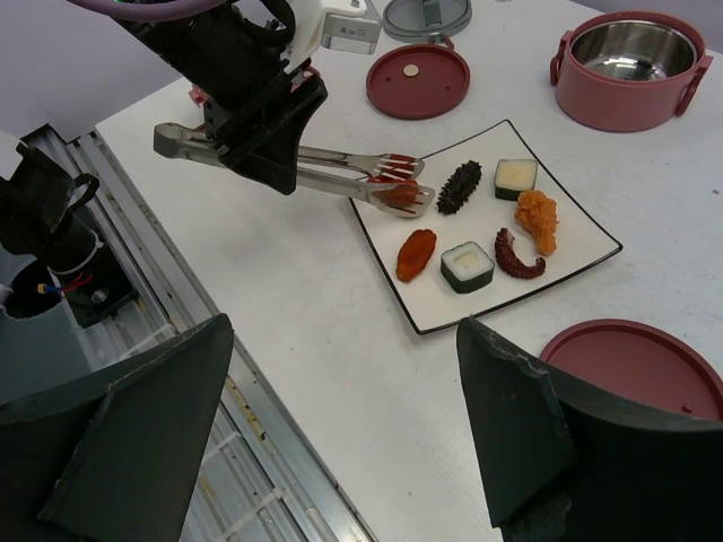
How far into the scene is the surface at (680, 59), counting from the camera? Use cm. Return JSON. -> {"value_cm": 51.5}
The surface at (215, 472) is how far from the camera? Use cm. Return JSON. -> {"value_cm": 38.9}
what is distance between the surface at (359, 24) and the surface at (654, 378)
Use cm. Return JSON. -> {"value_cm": 36.3}
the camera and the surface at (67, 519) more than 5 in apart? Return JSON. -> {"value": false}
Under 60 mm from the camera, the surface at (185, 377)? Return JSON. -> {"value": false}
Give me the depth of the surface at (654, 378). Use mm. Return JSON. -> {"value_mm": 367}
